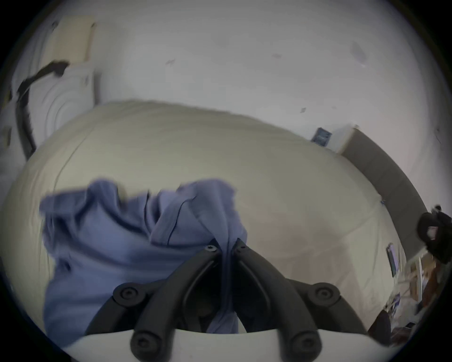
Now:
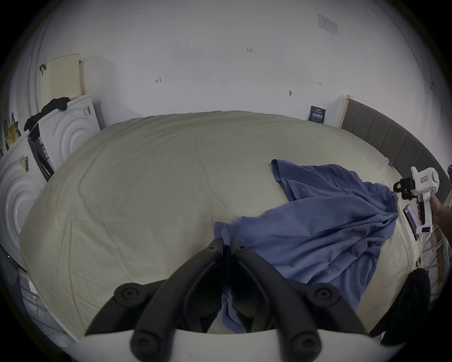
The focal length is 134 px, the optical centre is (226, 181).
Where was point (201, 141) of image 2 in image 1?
[211, 150]
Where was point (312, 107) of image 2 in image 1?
[319, 129]
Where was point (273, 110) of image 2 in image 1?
[281, 123]
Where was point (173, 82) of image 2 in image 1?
[185, 69]
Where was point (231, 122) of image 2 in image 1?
[241, 129]
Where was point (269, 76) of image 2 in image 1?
[287, 88]
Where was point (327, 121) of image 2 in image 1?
[329, 145]
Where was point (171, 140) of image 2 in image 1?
[174, 139]
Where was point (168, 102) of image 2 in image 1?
[174, 89]
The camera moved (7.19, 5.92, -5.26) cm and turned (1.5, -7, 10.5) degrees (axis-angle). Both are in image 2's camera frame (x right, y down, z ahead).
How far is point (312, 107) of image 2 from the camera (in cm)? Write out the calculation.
Same point in image 1: (319, 129)
Lens distortion: too large to triangulate
Depth: about 86.0 cm
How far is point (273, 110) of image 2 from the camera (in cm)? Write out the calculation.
Same point in image 1: (281, 123)
Lens distortion: too large to triangulate
Depth: about 89.9 cm
